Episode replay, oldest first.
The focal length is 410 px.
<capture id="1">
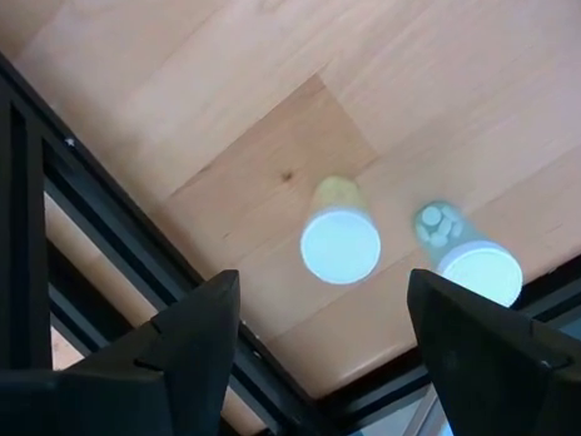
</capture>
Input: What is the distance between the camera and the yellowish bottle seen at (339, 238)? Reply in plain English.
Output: Approximately 134 millimetres.
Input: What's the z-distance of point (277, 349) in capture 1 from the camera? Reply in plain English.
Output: 227 millimetres from the camera.
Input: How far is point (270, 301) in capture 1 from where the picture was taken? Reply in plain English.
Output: The camera is 217 millimetres from point (270, 301) in capture 1.
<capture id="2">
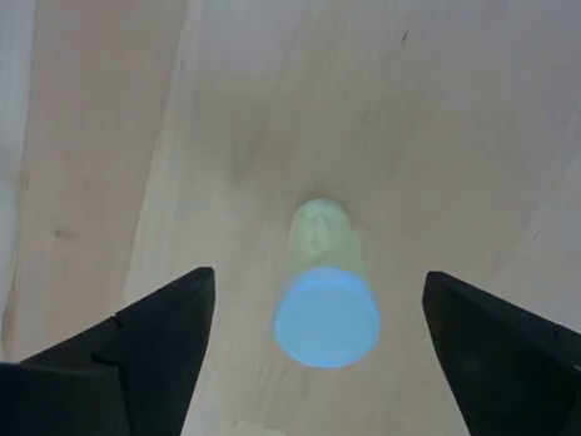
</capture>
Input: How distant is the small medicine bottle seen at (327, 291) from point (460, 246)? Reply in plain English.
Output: About 82 millimetres apart.
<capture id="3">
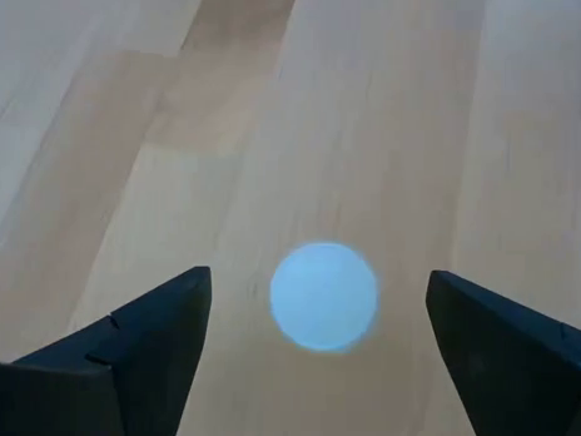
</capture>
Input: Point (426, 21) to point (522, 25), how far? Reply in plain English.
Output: Straight line: 46 millimetres.
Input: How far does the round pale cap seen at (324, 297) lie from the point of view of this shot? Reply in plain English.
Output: It's roughly 97 millimetres from the lens.
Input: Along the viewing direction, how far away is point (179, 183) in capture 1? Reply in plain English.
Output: Roughly 201 millimetres.
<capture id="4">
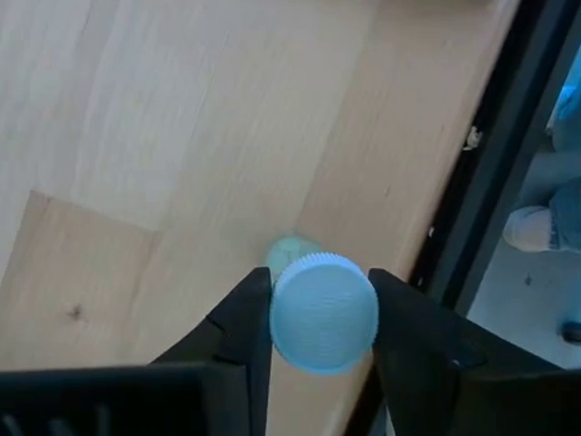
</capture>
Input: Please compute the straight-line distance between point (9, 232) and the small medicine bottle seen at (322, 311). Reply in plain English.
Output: I get 124 millimetres.
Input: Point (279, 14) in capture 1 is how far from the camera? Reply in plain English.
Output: Estimated at 172 millimetres.
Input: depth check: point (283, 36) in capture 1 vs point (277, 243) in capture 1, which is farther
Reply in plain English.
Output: Point (277, 243) in capture 1 is more distant.
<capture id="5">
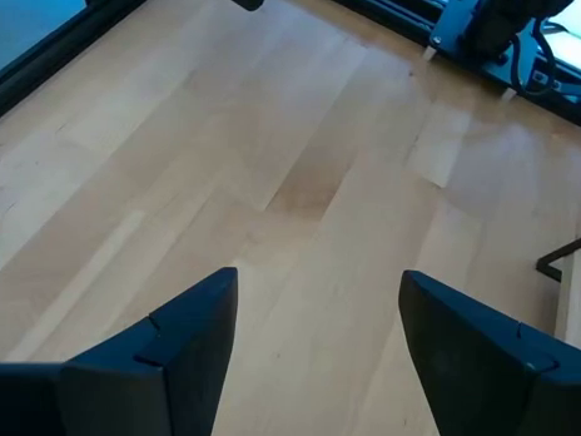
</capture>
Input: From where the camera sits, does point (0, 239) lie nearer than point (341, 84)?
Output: yes
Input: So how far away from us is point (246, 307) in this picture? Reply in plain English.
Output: Looks like 319 millimetres.
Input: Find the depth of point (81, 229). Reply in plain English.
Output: I'd estimate 322 millimetres.
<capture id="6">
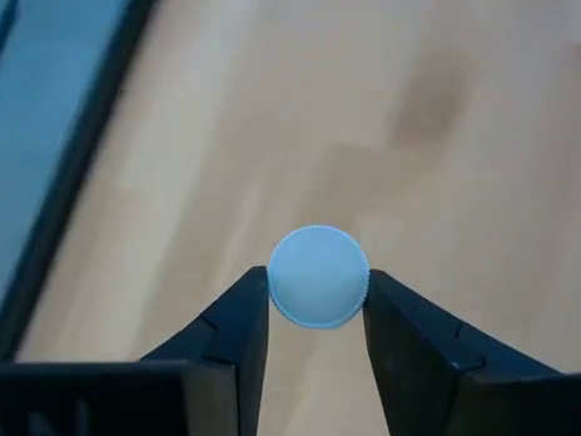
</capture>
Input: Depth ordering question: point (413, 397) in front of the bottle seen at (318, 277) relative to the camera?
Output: yes
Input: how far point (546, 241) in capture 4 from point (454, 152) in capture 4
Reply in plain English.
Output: Roughly 978 millimetres.
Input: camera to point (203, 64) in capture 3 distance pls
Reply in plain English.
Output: Depth: 197 millimetres.
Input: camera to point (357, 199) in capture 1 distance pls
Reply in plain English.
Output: Its depth is about 186 millimetres.
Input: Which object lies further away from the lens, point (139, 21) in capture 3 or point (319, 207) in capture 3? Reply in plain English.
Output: Point (139, 21) in capture 3, by depth.
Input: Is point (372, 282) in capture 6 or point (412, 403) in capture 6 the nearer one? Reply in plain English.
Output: Point (412, 403) in capture 6 is the nearer one.
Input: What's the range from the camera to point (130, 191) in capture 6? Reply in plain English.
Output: Around 356 millimetres.
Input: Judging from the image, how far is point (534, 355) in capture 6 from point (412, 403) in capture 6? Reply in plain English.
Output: Roughly 261 millimetres.
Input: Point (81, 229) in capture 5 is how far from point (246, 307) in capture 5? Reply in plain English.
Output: roughly 146 millimetres
